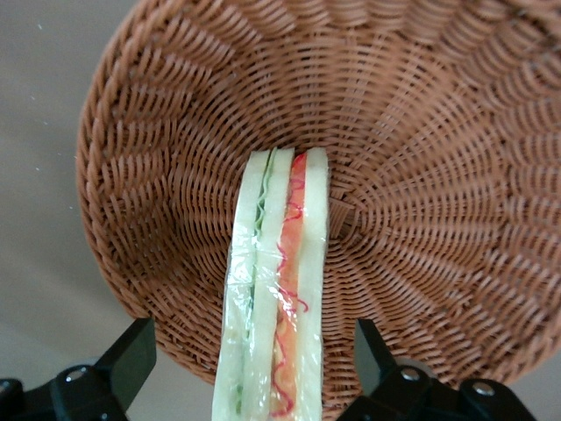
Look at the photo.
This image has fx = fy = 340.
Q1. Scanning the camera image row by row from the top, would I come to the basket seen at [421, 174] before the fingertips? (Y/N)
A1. Y

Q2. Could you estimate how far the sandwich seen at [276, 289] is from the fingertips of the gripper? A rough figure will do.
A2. 2 cm

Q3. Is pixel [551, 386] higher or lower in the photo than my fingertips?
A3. lower

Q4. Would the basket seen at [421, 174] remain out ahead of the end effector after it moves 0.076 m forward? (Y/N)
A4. N

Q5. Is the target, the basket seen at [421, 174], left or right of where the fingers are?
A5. right

